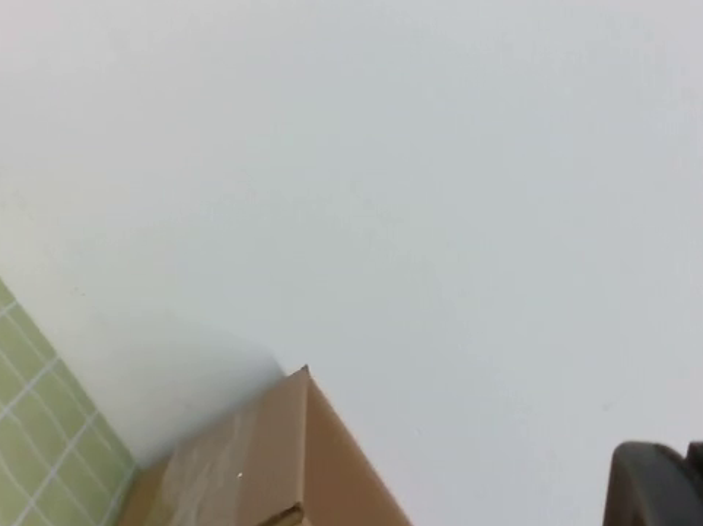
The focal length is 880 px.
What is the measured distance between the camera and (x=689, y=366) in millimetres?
618

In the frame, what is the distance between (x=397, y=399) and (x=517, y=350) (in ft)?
0.302

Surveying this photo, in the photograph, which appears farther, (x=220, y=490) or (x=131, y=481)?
(x=131, y=481)

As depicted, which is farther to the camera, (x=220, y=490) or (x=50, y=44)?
(x=50, y=44)

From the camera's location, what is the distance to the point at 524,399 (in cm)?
62.8

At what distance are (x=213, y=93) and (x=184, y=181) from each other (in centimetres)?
6.2

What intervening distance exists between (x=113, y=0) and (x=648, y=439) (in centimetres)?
47.4

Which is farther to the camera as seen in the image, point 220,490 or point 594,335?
point 594,335

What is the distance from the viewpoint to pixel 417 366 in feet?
2.052

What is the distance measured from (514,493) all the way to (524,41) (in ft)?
1.049

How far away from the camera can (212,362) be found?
0.631m

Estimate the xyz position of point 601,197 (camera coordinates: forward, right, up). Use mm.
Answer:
(592, 166, 43)

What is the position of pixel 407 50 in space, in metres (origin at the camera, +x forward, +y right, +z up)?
(0.575, 0.036, 0.138)

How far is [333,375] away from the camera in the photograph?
24.77 inches

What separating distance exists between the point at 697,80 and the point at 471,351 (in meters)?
0.229

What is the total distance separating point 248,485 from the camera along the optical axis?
1.586ft

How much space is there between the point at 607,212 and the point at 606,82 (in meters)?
0.085

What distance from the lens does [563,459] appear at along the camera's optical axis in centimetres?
63.8

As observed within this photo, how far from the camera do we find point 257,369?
0.631 meters

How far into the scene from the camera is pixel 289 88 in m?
0.583

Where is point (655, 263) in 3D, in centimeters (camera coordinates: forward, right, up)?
(60.0, 20.4, 0.0)
